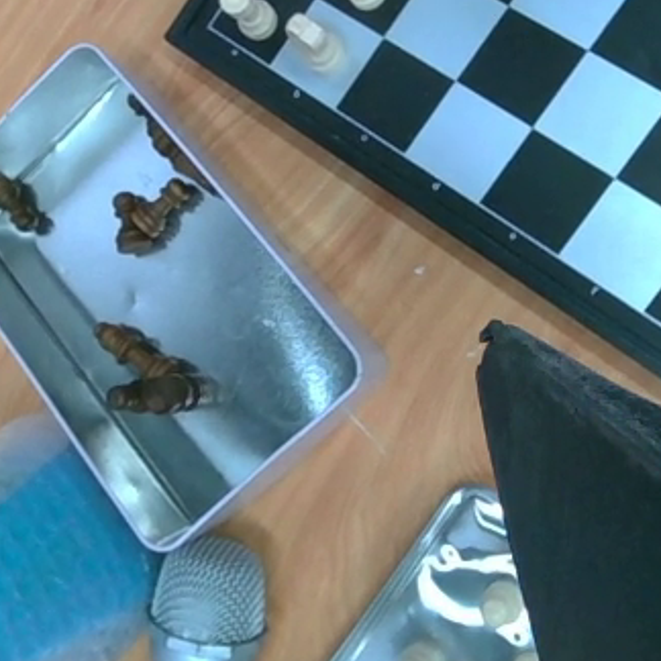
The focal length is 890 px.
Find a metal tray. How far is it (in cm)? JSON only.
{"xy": [215, 296], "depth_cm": 39.7}
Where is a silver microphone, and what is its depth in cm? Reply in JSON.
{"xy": [209, 598], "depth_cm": 34.3}
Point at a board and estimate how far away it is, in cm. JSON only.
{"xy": [598, 94], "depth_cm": 33.2}
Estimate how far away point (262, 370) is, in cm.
38.6
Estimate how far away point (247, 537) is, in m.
0.380
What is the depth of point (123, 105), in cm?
42.1
